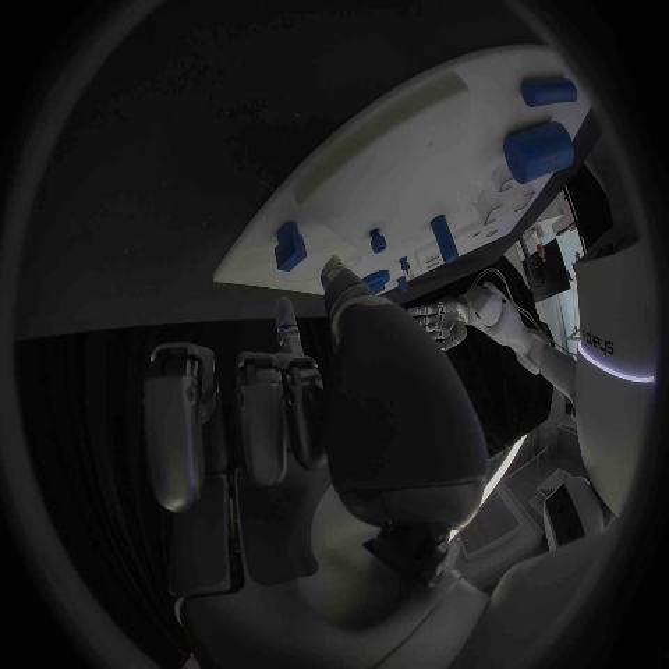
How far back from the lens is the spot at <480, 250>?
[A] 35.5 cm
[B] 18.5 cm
A

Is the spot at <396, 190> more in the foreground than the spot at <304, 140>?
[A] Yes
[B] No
B

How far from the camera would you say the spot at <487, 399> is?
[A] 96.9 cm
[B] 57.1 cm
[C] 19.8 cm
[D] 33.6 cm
A

